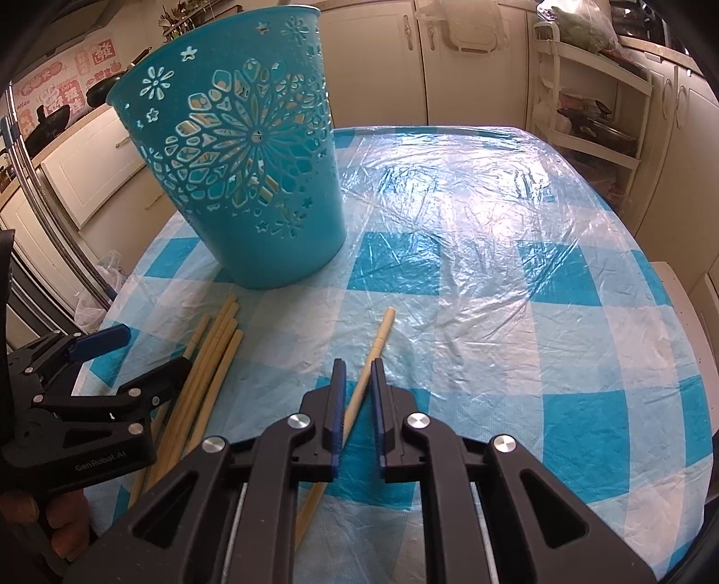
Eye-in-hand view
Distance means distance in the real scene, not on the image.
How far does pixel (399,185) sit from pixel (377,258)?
Approximately 9.6 cm
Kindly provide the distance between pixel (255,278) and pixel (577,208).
Approximately 27.1 cm
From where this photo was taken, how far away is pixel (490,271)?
Approximately 15.7 cm
